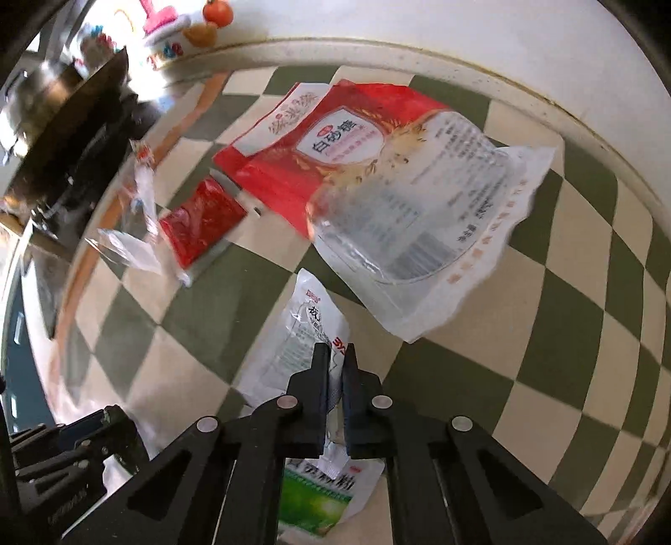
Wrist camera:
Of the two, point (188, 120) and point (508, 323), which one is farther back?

point (188, 120)

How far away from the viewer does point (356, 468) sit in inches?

approximately 4.6 inches

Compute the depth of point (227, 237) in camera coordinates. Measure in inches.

approximately 6.9 inches

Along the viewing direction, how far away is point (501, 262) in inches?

approximately 5.5 inches

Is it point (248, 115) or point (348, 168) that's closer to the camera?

point (348, 168)

